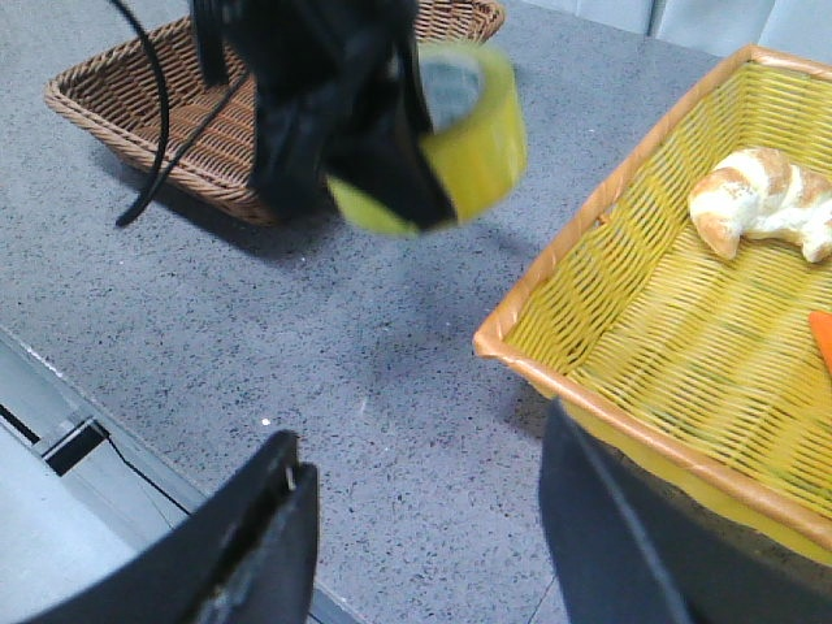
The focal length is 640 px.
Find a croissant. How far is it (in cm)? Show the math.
Pixel: (755, 195)
Edges: (759, 238), (763, 147)
Apparent size = sqrt((763 - 759)**2 + (238 - 147)**2) = 91 px
Physical size ~ 6.1 cm
Distance from the camera = focal length * physical size / apparent size = 640 * 6.1 / 91 = 42.9 cm
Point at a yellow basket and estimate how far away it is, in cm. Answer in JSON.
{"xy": [674, 350], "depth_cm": 38.7}
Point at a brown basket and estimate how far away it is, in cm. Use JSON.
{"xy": [105, 94], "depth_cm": 53.4}
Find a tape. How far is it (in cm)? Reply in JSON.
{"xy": [475, 150], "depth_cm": 28.4}
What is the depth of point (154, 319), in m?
0.427
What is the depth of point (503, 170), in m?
0.298
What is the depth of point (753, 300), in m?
0.417
